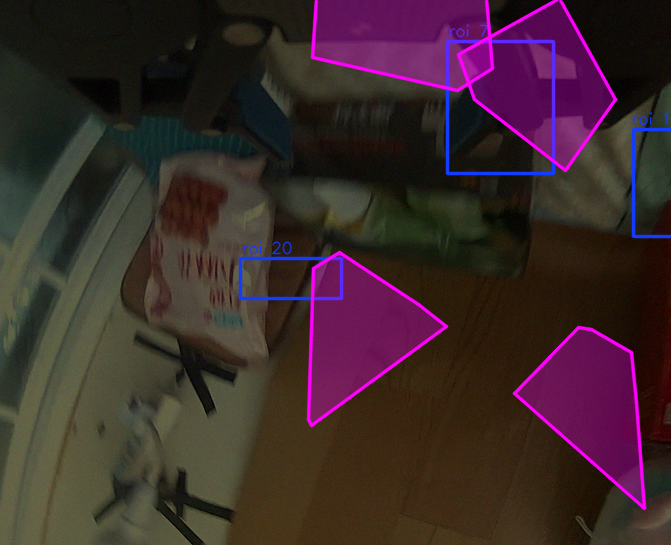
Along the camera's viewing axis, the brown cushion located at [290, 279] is 48.3cm out.
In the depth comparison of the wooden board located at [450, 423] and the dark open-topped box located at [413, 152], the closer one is the dark open-topped box.
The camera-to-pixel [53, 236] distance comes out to 57.2cm.
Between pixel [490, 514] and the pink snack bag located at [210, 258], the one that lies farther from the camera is the pink snack bag located at [210, 258].
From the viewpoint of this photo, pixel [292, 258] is 49.1cm away.
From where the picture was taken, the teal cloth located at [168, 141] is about 44.7cm away.
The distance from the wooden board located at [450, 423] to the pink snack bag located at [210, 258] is 30.4cm.
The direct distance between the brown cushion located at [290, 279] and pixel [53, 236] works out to 46.1cm.
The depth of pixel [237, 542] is 37.1cm.
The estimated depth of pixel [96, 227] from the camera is 63.2cm.
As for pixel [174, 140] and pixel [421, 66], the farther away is pixel [174, 140].
